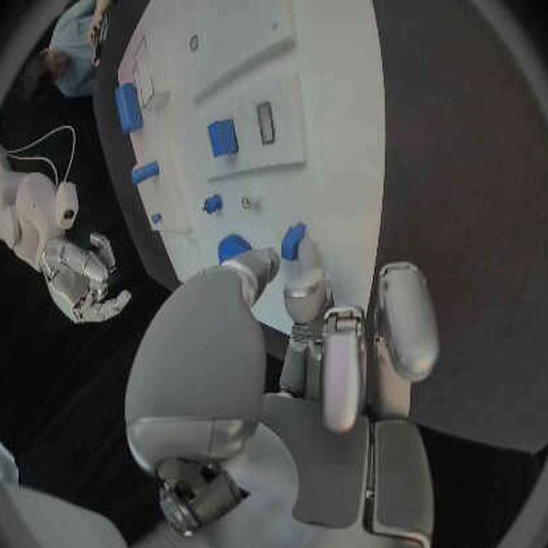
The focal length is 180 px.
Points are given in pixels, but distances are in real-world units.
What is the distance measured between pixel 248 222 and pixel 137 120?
0.742 ft

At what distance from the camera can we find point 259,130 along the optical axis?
121mm

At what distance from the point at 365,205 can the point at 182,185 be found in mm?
212

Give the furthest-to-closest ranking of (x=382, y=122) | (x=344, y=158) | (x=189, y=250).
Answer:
(x=189, y=250) → (x=344, y=158) → (x=382, y=122)

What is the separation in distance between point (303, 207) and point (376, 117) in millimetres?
76

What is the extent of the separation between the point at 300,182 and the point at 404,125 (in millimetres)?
79

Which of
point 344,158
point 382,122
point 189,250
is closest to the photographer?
point 382,122

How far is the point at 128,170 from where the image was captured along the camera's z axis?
1.016 feet

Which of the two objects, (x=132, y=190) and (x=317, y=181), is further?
(x=132, y=190)

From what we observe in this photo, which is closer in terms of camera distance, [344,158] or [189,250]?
[344,158]

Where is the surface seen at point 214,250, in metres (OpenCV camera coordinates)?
(-0.082, -0.027, 0.242)

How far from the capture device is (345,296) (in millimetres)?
154

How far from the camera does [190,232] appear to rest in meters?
0.259

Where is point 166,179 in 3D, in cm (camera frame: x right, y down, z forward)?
(-14.9, -10.8, 21.7)

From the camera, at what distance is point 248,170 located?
5.95 inches

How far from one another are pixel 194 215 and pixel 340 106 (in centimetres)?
20.5

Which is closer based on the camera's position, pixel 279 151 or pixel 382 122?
pixel 382 122

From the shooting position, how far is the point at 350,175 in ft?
0.355

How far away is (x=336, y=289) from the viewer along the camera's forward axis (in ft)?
0.518

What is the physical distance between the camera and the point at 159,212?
265 millimetres

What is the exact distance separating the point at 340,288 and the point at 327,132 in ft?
0.335

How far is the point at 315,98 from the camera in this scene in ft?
0.314

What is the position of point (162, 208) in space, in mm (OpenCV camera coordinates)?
(-179, -87, 256)
